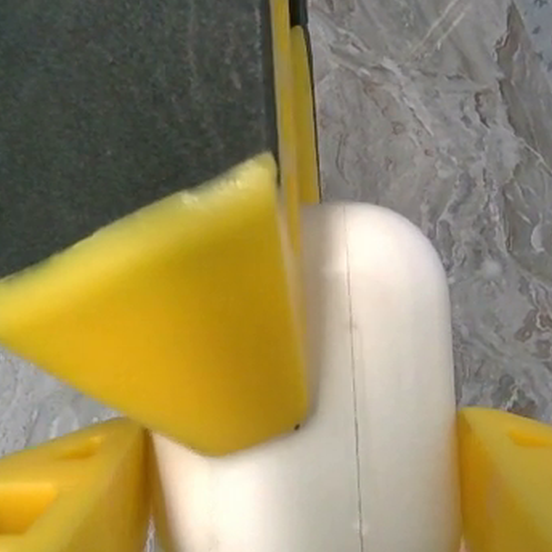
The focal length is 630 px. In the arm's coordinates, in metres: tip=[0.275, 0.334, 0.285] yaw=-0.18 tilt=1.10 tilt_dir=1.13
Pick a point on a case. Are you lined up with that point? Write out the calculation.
Case: at (350, 382)
Where the gripper would land if lowered straight down: (303, 442)
Gap right in the image ≈ -0.002 m
Gap up in the image ≈ 0.004 m
Image right, in the arm's axes = (cos(yaw), sin(yaw)) = (cos(-0.18), sin(-0.18)) = (0.984, -0.179)
Image up, in the arm's axes = (-sin(yaw), cos(yaw)) = (0.179, 0.984)
Move = gap right × image right + gap up × image up = -0.002 × (0.984, -0.179) + 0.004 × (0.179, 0.984) = (-0.001, 0.004) m
Goal = tip + move = (0.275, 0.334) + (-0.001, 0.004) = (0.274, 0.338) m
Distance to move = √((-0.001)² + 0.004²) = 0.004 m
Lined up (within 0.02 m)? 0.004 < 0.02, so yes
